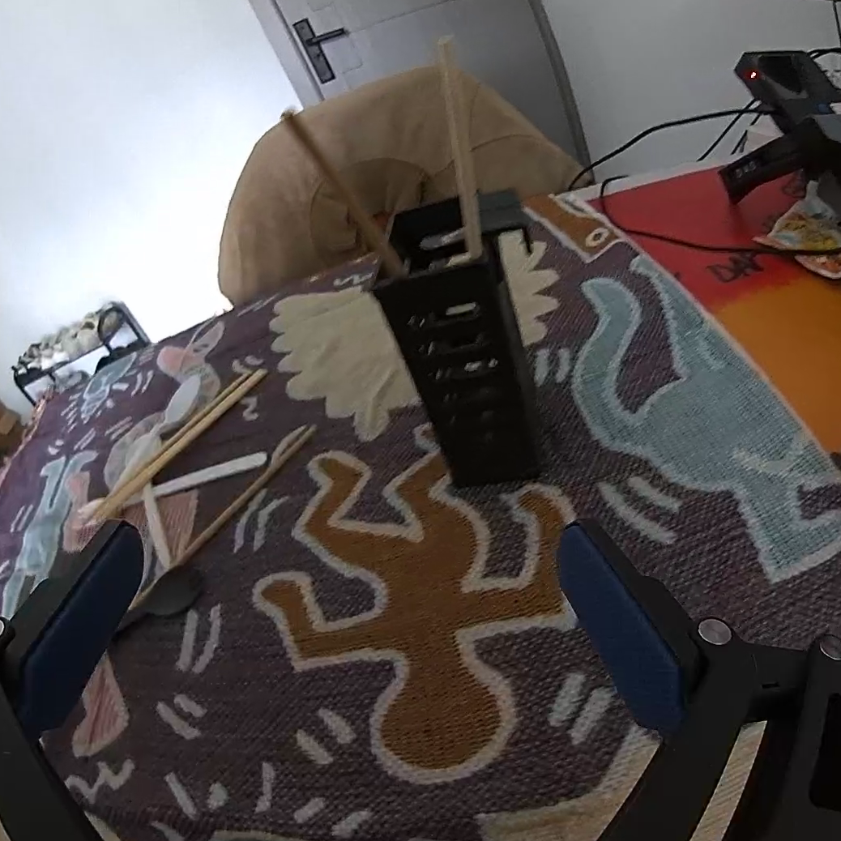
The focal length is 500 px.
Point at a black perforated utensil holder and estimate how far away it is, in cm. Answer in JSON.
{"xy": [454, 326], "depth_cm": 18.8}
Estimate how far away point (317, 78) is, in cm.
142.2
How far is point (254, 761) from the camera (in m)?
0.17
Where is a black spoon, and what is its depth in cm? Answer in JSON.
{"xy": [170, 597], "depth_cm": 26.7}
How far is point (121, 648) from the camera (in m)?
0.25
